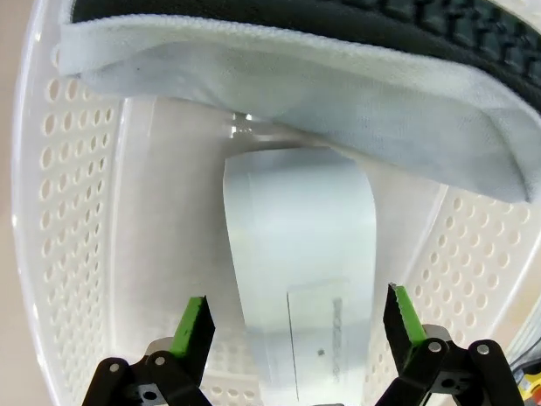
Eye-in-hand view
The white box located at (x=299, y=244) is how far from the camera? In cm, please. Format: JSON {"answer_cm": 11.3}
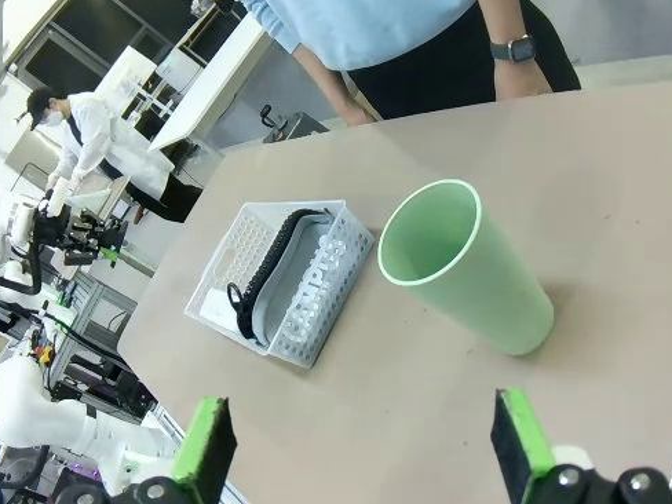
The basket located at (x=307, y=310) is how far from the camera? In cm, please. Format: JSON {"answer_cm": 57.8}
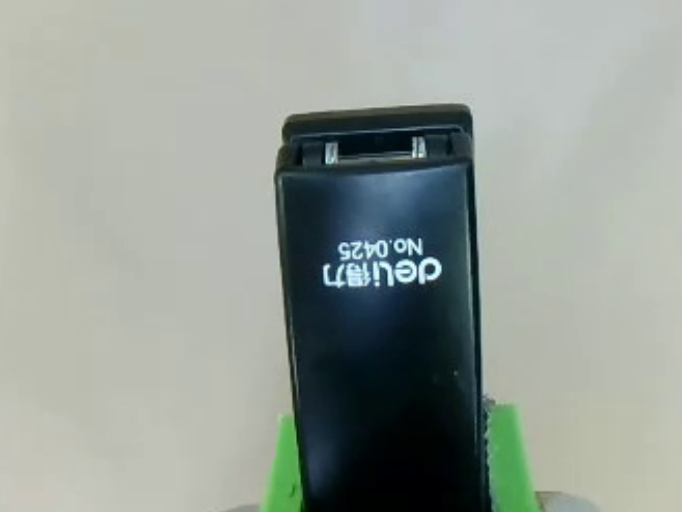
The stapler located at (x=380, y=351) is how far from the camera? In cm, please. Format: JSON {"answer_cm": 11.6}
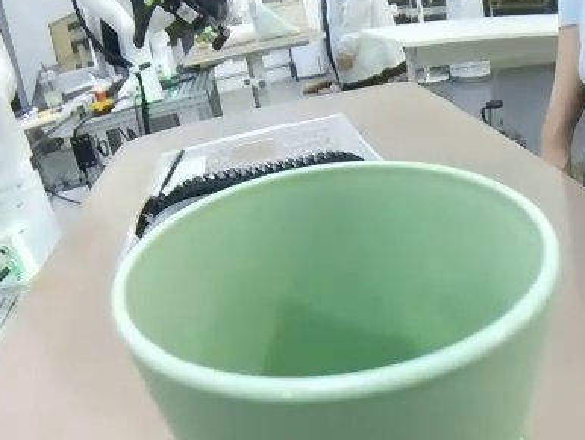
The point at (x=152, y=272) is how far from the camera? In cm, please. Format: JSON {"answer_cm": 11.5}
